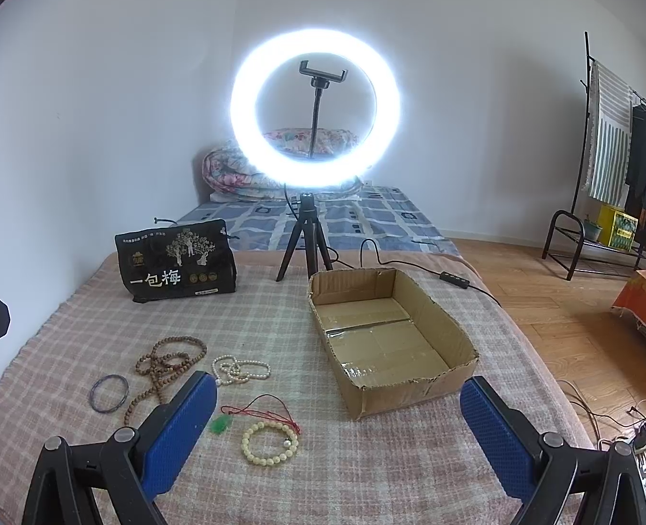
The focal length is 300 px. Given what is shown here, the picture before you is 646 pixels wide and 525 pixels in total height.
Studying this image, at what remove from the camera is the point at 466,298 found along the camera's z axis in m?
0.541

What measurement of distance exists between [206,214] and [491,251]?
1660 millimetres

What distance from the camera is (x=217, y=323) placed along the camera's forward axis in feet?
1.534

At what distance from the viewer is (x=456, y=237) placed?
186.3cm

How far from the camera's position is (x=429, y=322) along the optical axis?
0.424 metres

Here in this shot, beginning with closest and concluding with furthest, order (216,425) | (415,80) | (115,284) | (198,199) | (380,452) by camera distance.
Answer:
(380,452), (216,425), (115,284), (198,199), (415,80)

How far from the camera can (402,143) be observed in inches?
64.20

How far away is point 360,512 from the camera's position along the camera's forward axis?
0.198 meters

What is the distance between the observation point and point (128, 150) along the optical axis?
28.21 inches

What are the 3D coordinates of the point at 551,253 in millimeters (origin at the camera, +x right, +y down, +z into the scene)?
(1660, -104, 1680)

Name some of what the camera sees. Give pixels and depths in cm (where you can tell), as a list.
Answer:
- cream bead circle [269, 441]: 27.4 cm
- open brown cardboard tray [453, 339]: 36.5 cm
- red cord [219, 425]
- black tripod [316, 109]: 41.5 cm

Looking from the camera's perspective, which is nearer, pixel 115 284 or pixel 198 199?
pixel 115 284

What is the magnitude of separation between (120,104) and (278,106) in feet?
3.567

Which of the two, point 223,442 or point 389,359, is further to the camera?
point 389,359

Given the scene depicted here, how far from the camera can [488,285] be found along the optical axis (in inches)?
50.26

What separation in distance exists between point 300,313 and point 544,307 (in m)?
1.237

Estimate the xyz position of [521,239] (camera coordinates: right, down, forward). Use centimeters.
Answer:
(146.4, -20.2, 182.1)

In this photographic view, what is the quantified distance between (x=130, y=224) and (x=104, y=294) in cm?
33.0
